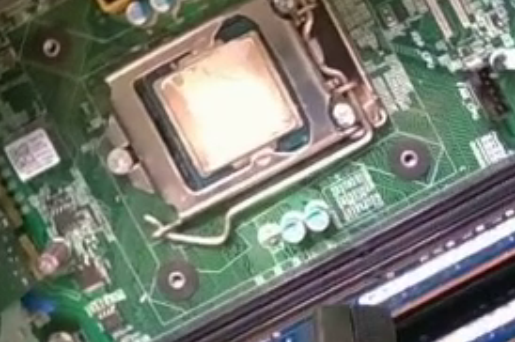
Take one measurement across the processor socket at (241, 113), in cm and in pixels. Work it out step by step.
Actual size ≈ 7.2 cm
Endpoints: (130, 179), (350, 49)
Size in the image = sqrt((350 - 130)^2 + (179 - 49)^2) = 256 px
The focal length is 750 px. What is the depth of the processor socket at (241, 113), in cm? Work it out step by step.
Distance = focal length * actual size / size in the image = 750 * 7.2 / 256 = 21.1 cm
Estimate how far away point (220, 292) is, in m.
0.213
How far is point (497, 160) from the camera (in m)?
0.211
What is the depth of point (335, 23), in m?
0.207
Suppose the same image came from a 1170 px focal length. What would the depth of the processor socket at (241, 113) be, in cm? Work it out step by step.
Distance = focal length * actual size / size in the image = 1170 * 7.2 / 256 = 32.9 cm
